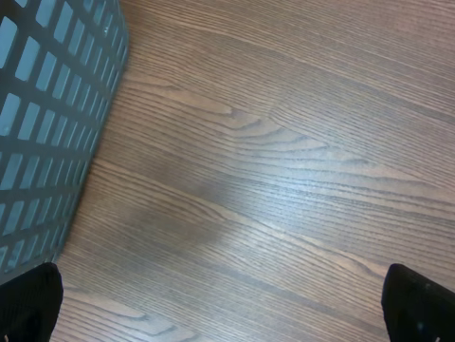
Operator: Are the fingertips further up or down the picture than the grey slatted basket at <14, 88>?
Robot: Down
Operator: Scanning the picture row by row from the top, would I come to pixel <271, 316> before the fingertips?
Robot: No
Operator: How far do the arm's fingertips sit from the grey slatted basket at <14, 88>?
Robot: Approximately 6.8in
